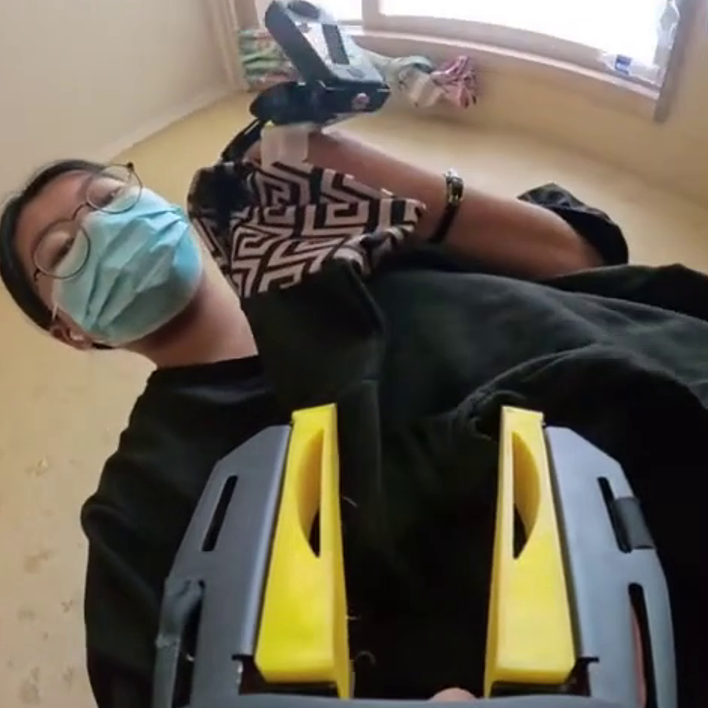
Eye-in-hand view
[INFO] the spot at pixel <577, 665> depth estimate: 4.8 centimetres
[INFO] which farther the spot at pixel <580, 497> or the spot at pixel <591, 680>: the spot at pixel <580, 497>
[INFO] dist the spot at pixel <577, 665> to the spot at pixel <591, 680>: 0.4 centimetres
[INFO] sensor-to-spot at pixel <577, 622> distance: 5.3 centimetres
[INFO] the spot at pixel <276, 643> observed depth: 5.7 centimetres
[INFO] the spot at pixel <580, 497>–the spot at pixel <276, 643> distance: 6.6 centimetres
